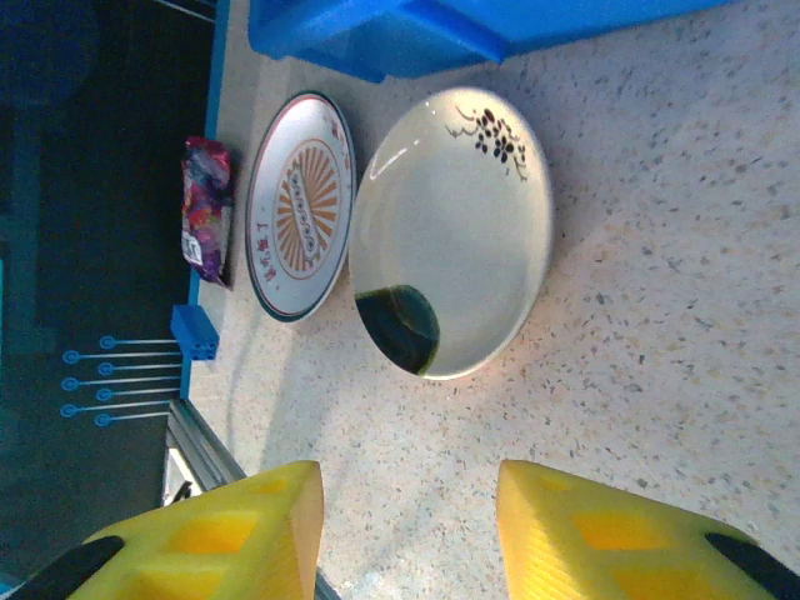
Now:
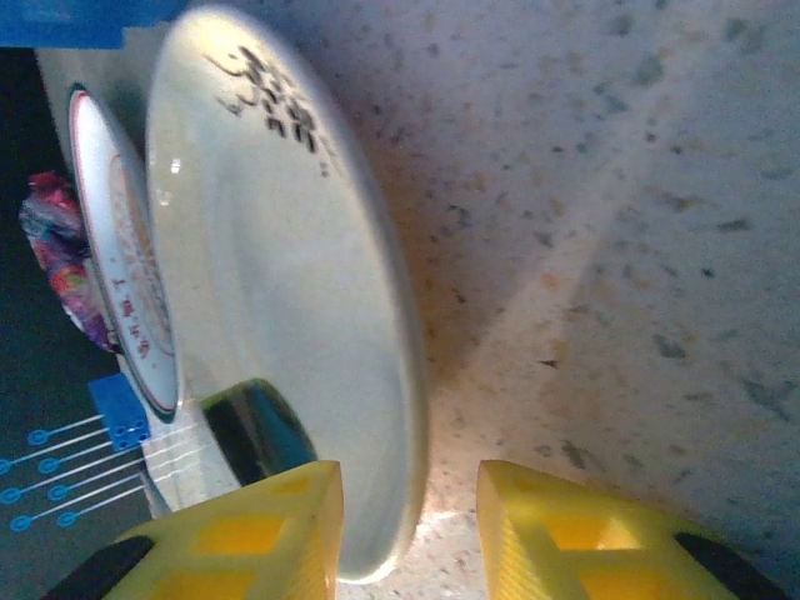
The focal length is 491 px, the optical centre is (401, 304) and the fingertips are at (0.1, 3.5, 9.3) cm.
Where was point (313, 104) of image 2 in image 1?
[519, 142]
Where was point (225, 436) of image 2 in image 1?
[369, 316]
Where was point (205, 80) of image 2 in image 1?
[445, 116]
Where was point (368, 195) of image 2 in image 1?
[540, 189]
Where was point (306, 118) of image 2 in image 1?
[509, 146]
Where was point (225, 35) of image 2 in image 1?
[480, 102]
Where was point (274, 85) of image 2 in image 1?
[494, 129]
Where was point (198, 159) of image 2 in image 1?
[410, 153]
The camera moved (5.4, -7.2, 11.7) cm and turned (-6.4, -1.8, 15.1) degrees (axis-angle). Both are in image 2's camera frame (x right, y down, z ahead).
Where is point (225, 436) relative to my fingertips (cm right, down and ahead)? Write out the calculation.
Match in image 1: (369, 316)
Lens distortion: small
With the camera's turn undone = (369, 316) rotated by (6.4, 1.8, -15.1) degrees = (381, 268)
Parallax in y = 268 - 436 = -168 px
Pixels from centre = 268 - 304 = -36 px
Depth = (focal length * move down - pixels from centre * move ahead) / parallax = (491 * (-7.2) - (-36) * 11.7) / (-168) = (-3535.2 - (-421.2)) / (-168) = -3114 / (-168) = 18.5 cm
Right of the camera = (x - centre x) * depth / focal length = (225 - 401) * 18.5 / 491 = -6.6 cm
Down from the camera = (y - centre y) * depth / focal length = (436 - 304) * 18.5 / 491 = 5.0 cm
From the fingertips = (right, down, depth) - fingertips = (-6.6, 5.0, 18.5) - (0.1, 3.5, 9.3) = (-6.7, 1.5, 9.2) cm
Between the fingers? no
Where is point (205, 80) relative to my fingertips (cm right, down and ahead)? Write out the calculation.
Match in image 1: (445, 116)
Lens distortion: small
With the camera's turn undone = (445, 116) rotated by (6.4, 1.8, -15.1) degrees = (402, 43)
Parallax in x = 402 - 205 = 197 px
Pixels from centre = 402 - 401 = 1 px
Depth = (focal length * move right - pixels from centre * move ahead) / parallax = (491 * 5.4 - 1 * 11.7) / 197 = (2651.4 - 11.7) / 197 = 2639.7 / 197 = 13.4 cm
Right of the camera = (x - centre x) * depth / focal length = (205 - 401) * 13.4 / 491 = -5.3 cm
Down from the camera = (y - centre y) * depth / focal length = (80 - 304) * 13.4 / 491 = -6.1 cm
From the fingertips = (right, down, depth) - fingertips = (-5.3, -6.1, 13.4) - (0.1, 3.5, 9.3) = (-5.4, -9.6, 4.1) cm
Between the fingers? no
